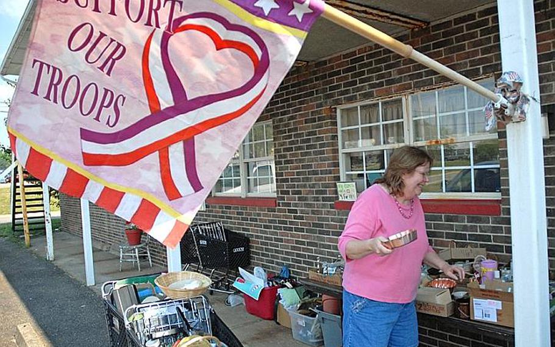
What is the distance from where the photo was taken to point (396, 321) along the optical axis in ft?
9.09

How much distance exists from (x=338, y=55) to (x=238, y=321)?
3272 millimetres

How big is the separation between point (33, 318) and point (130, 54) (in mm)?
5730

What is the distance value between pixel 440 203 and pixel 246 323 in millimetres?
2629

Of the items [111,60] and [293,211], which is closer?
[111,60]

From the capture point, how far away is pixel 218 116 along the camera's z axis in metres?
1.76

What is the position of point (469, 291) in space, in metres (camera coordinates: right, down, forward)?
(1.33, 0.81, 3.33)

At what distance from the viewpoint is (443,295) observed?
3447mm

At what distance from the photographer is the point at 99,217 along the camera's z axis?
1198cm

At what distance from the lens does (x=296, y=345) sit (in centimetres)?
486

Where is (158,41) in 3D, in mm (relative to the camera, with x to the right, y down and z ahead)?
(-445, -491, 1798)

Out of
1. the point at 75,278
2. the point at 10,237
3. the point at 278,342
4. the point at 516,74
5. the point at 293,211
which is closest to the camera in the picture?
the point at 516,74

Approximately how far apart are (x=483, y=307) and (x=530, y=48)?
181 cm

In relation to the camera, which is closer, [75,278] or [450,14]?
[450,14]

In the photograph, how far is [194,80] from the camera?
1.78 meters

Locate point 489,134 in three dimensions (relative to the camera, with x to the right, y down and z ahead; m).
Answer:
(1.83, -0.34, 4.15)

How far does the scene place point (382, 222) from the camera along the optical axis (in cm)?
267

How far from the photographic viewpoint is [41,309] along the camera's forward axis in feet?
22.1

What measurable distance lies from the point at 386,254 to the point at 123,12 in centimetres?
162

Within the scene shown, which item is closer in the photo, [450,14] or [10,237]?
[450,14]

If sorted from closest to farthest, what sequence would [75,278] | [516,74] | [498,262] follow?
1. [516,74]
2. [498,262]
3. [75,278]

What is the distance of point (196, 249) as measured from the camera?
6.82 meters

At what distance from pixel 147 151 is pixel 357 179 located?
12.8 ft
